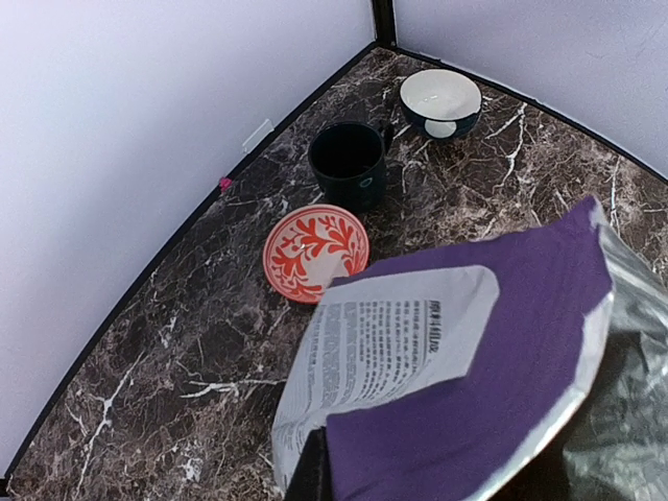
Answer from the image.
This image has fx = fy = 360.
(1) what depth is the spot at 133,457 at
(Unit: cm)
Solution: Around 37.0 cm.
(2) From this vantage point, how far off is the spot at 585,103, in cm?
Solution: Around 45.6 cm.
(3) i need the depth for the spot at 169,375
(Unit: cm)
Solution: Around 41.0 cm.
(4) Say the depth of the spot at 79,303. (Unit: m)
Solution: Around 0.434 m.
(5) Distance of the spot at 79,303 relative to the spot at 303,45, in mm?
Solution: Around 527 mm.
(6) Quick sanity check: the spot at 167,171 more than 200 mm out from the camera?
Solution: Yes.
